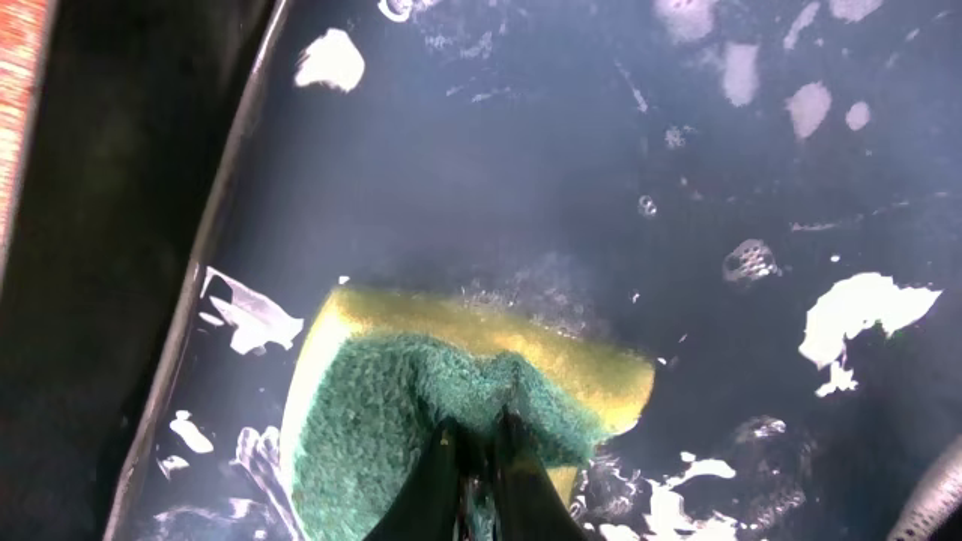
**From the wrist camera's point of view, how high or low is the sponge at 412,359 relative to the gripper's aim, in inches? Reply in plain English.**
0.6 in up in the tool frame.

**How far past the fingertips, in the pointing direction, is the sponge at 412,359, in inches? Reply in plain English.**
0.2 in forward.

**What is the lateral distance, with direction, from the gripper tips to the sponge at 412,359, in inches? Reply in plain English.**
It's 0.5 in to the left.

